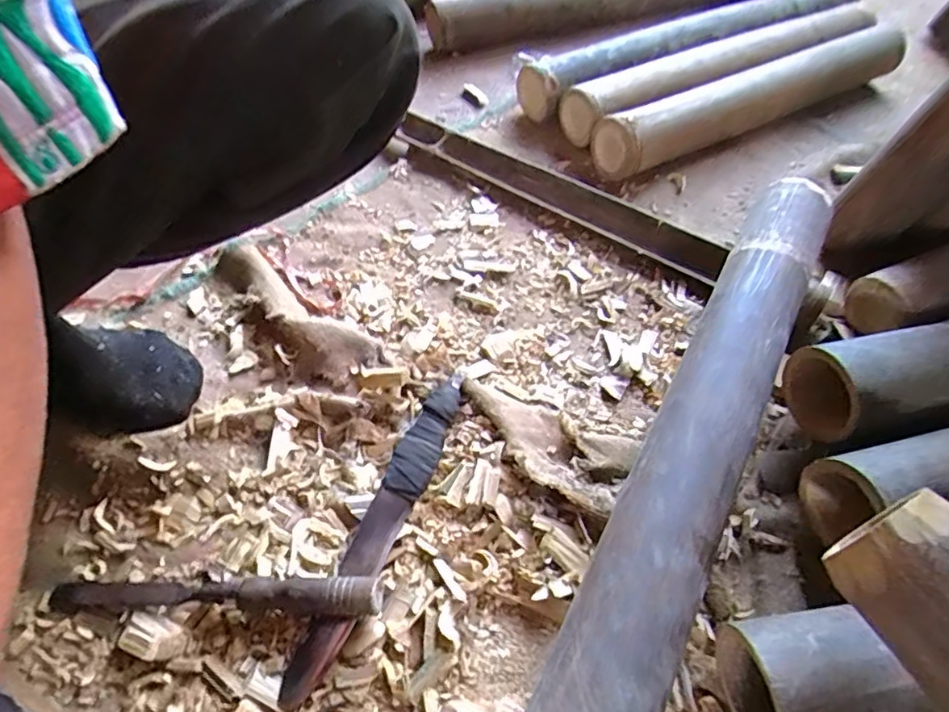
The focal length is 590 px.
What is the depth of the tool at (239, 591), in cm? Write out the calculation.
Edges: (48, 597), (382, 595)
True span across the line of sight ~ 23.8 cm
Apparent span = sqrt((382 - 48)**2 + (597 - 595)**2) = 334 px
Distance from the camera = focal length * true span / apparent span = 590 * 23.8 / 334 = 42.0 cm
